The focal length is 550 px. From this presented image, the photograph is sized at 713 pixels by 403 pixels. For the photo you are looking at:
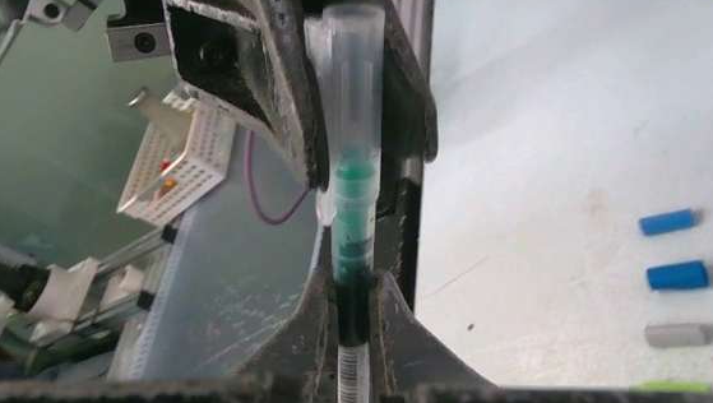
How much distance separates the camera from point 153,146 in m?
1.078

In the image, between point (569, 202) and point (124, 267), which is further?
point (124, 267)

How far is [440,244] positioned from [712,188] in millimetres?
218

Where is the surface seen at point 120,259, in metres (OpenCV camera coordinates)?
(-0.443, 0.109, 1.026)

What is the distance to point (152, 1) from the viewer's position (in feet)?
0.529

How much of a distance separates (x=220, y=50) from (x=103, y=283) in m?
1.004

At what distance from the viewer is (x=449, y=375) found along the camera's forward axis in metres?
0.077

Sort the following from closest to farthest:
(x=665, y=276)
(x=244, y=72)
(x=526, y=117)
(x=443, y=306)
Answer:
(x=244, y=72)
(x=665, y=276)
(x=443, y=306)
(x=526, y=117)

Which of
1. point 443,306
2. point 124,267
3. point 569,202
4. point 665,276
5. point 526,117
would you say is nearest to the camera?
point 665,276

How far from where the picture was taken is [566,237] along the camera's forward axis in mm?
409

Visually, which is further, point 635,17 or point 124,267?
point 124,267

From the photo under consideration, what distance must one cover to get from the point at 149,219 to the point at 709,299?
862mm

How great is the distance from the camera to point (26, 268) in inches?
41.30

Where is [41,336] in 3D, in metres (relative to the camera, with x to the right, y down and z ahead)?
(-0.621, 0.265, 1.070)

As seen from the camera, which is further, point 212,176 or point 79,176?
point 79,176

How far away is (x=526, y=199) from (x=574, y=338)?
129 mm

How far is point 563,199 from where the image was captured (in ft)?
1.404

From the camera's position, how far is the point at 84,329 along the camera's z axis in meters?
0.972

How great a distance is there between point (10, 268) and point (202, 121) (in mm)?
496

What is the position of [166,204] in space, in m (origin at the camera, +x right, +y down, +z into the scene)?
(-0.325, 0.006, 0.939)

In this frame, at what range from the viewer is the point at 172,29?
14.7 cm

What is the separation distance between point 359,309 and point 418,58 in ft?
1.988

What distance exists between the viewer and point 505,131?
1.672 feet
